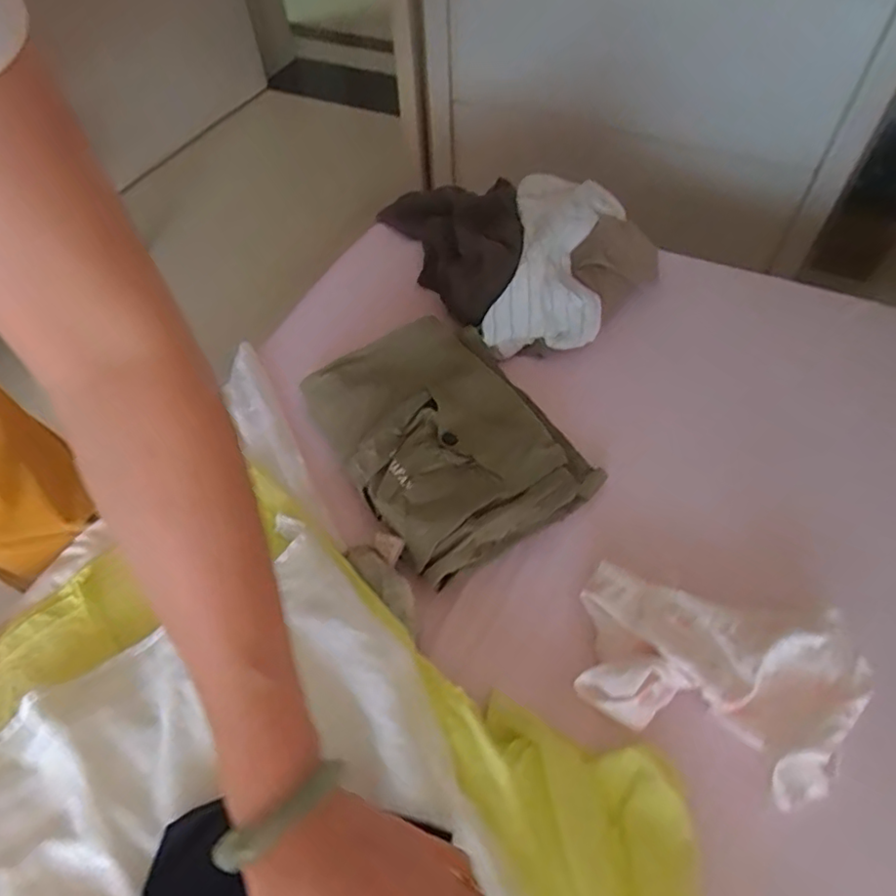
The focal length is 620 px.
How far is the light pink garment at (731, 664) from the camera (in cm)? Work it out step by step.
Edge pixels: (582, 591), (859, 717)
Actual span ≈ 23.7 cm
Apparent span = √((859 - 582)² + (717 - 591)²) = 304 px
Distance from the camera = focal length × actual span / apparent span = 620 × 23.7 / 304 = 48.3 cm
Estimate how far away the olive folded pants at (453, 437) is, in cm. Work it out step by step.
Edge pixels: (380, 337), (519, 542)
Actual span ≈ 25.1 cm
Apparent span = √((519 - 380)² + (542 - 337)²) = 248 px
Distance from the camera = focal length × actual span / apparent span = 620 × 25.1 / 248 = 62.8 cm
